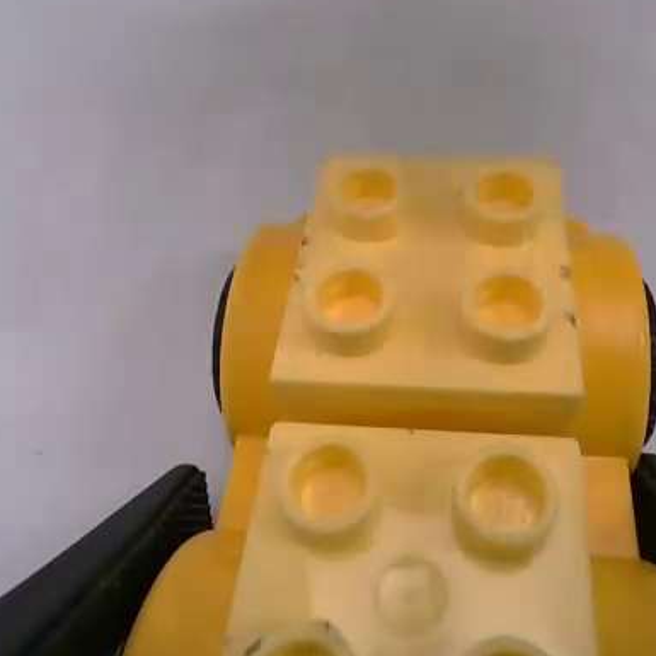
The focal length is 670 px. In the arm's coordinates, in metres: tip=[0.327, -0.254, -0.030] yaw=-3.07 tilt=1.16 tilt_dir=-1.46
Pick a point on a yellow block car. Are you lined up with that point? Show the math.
Yellow block car: at (430, 409)
Spot straight below the gripper: (415, 498)
Gap right in the picture ≈ 0.005 m
Gap up in the picture ≈ -0.001 m
Picture right, in the arm's axes = (cos(yaw), sin(yaw)) = (cos(-3.07), sin(-3.07)) = (-0.997, -0.072)
Picture up, in the arm's axes = (-sin(yaw), cos(yaw)) = (0.072, -0.997)
Move = gap right × picture right + gap up × picture up = 0.005 × (-0.997, -0.072) + (-0.001) × (0.072, -0.997) = (-0.005, 0.001) m
Target = tip + move = (0.327, -0.254) + (-0.005, 0.001) = (0.322, -0.253) m
Distance to move = √((-0.005)² + 0.001²) = 0.005 m
Lined up (within 0.02 m)? 0.005 < 0.02, so yes
